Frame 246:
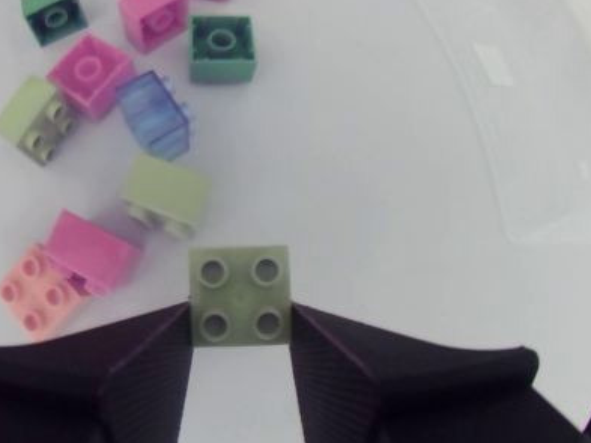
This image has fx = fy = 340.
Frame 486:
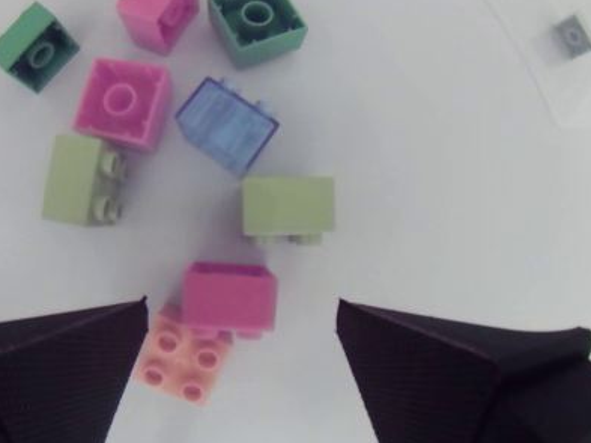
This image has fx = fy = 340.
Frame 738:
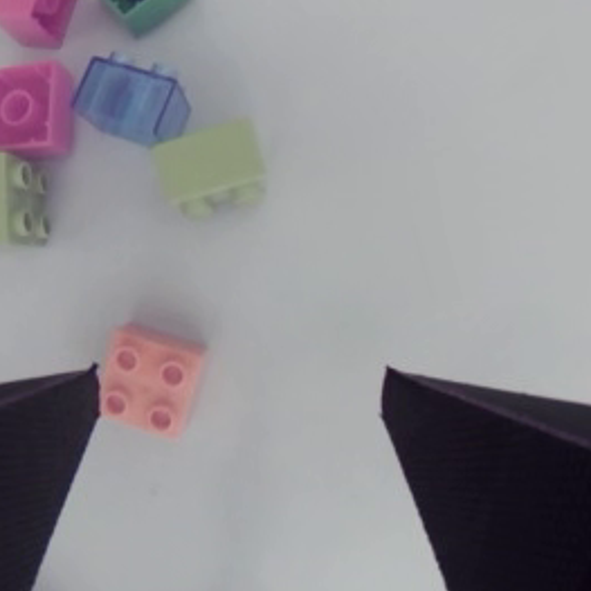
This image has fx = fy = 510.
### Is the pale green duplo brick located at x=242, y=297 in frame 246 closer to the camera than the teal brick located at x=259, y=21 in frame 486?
yes

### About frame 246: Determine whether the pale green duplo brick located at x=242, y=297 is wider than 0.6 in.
yes

